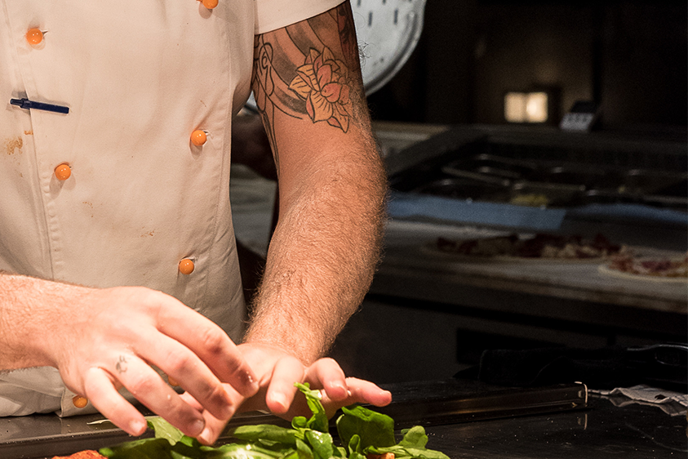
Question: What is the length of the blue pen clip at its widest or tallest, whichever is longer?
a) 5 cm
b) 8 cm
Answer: a

